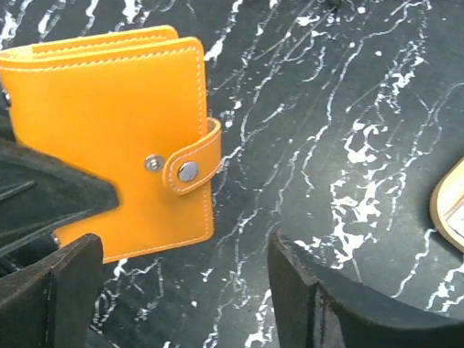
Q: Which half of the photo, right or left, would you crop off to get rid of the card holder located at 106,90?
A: left
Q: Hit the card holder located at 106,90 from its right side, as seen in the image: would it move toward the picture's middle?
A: no
